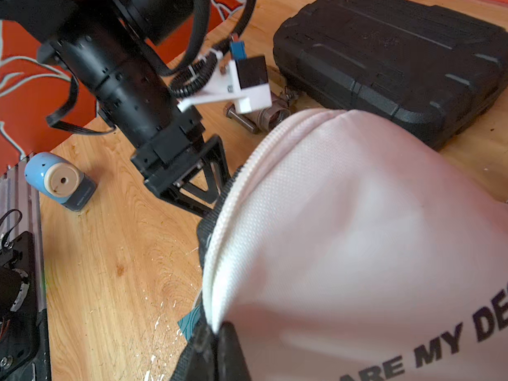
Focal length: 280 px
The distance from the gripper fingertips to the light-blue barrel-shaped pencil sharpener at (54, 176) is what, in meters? Around 0.390 meters, I'd say.
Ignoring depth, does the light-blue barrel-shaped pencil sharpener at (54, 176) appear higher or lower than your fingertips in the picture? In the picture, the light-blue barrel-shaped pencil sharpener at (54, 176) appears higher than the fingertips.
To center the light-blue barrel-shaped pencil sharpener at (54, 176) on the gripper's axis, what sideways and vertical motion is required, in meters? Shift 0.239 meters to the left and 0.084 meters down.
